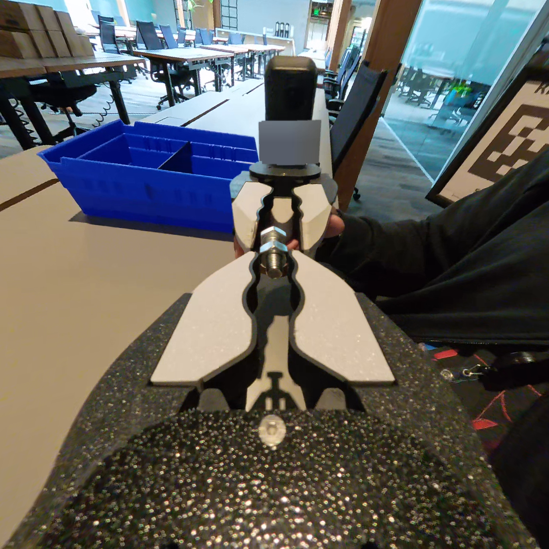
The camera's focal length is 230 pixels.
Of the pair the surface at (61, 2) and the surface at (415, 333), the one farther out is the surface at (61, 2).
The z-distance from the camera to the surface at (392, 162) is 311.4 centimetres.
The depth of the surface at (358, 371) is 6.7 centimetres.
